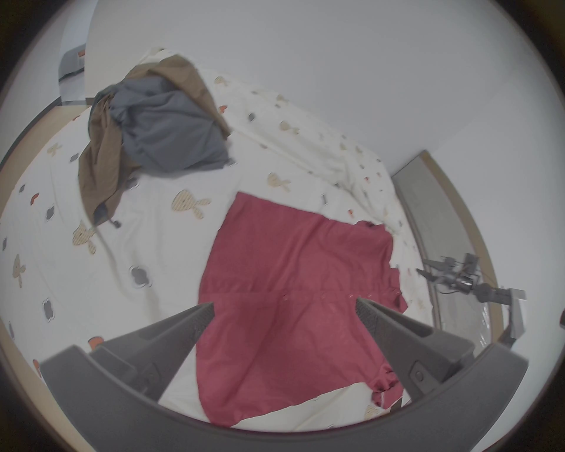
farther from lens, the spot at (275, 121) or the spot at (381, 109): the spot at (381, 109)
the spot at (176, 134) depth estimate: 24.2 cm
the spot at (351, 99)/the spot at (257, 237) closer to camera: the spot at (257, 237)
farther target (the spot at (182, 188), the spot at (352, 226)): the spot at (352, 226)
estimated 3D distance, the spot at (351, 99) to the spot at (176, 134): 99.6 cm
